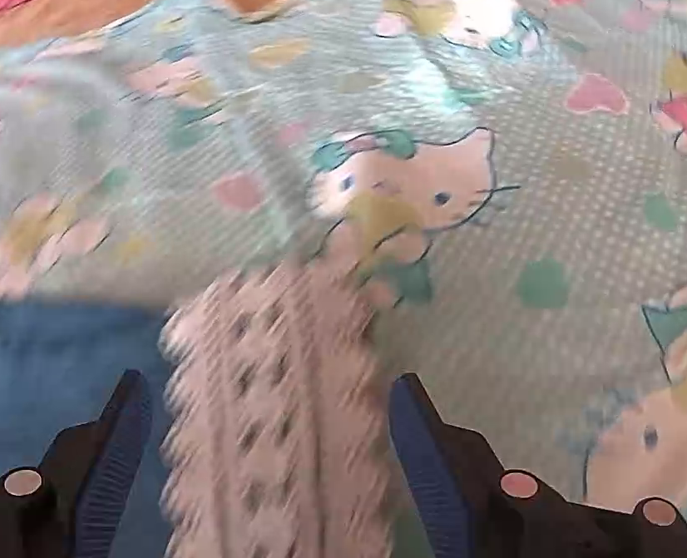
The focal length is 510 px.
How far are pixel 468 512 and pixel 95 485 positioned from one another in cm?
6.1

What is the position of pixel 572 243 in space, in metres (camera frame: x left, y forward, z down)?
(-0.097, 0.199, -0.014)

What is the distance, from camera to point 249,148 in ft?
0.88

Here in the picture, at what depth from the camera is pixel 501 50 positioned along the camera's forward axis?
27.8cm

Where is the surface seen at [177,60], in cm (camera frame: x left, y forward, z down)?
(12.0, 34.0, -16.3)

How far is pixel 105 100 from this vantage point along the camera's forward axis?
12.87 inches

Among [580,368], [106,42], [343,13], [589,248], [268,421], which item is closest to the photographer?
[268,421]

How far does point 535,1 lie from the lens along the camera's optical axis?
0.30 m

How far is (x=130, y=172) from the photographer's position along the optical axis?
277mm

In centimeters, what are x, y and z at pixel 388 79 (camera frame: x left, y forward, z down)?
(-2.9, 27.9, -11.4)

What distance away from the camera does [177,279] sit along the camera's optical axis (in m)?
0.22

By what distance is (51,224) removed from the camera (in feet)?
0.86

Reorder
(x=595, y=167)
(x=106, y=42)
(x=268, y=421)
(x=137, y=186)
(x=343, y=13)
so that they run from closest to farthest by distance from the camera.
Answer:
(x=268, y=421)
(x=595, y=167)
(x=137, y=186)
(x=343, y=13)
(x=106, y=42)

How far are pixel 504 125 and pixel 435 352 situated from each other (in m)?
0.13

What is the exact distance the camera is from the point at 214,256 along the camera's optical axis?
228 mm

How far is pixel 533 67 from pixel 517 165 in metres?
0.08

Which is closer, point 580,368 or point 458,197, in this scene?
point 580,368

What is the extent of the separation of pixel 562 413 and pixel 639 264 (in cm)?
7.6

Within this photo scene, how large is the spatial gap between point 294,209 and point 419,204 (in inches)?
2.29

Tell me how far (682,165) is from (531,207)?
9.7 cm

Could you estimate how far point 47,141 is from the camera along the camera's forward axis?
312 millimetres

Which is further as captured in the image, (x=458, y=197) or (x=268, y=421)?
(x=458, y=197)

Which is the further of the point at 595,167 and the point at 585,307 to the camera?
the point at 595,167
